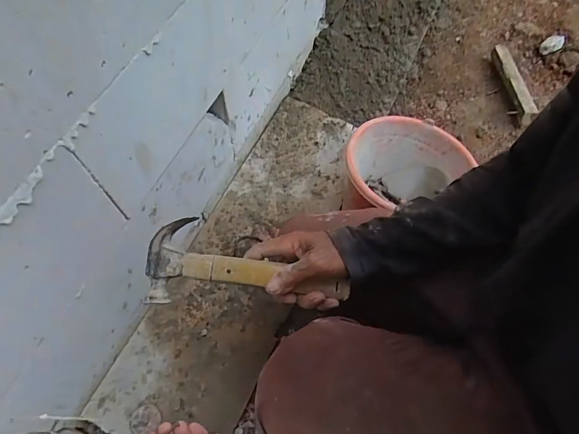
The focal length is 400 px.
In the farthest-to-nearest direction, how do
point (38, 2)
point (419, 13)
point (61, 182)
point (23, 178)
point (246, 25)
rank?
point (419, 13) → point (246, 25) → point (61, 182) → point (23, 178) → point (38, 2)

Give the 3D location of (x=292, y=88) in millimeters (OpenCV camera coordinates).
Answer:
(9, -339, 1064)

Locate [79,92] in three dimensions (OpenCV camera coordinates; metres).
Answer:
(-0.222, -0.132, 0.426)

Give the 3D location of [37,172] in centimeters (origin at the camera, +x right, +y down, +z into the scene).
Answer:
(-25.9, -4.6, 41.4)

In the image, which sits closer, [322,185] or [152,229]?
[152,229]

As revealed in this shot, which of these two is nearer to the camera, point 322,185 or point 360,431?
point 360,431

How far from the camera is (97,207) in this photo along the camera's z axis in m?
0.52

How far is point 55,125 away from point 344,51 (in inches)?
33.69

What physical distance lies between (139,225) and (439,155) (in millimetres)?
617

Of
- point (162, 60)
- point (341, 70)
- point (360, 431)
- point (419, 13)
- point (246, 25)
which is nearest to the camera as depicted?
point (360, 431)

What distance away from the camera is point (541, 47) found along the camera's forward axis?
1.26 metres

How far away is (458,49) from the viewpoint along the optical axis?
1.25 m

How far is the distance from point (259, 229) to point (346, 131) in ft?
1.14

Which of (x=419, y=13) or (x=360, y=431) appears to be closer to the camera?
(x=360, y=431)

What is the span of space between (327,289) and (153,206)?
0.33m

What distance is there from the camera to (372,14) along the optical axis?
3.880 ft

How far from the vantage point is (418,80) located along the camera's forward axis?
1168 millimetres

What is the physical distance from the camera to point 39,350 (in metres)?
0.53

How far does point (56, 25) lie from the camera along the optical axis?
37.3 cm

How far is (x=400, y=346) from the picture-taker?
0.36 m

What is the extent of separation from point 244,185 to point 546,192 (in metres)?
0.63

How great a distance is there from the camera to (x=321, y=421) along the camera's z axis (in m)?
0.30

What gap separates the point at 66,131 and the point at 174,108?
0.649 ft
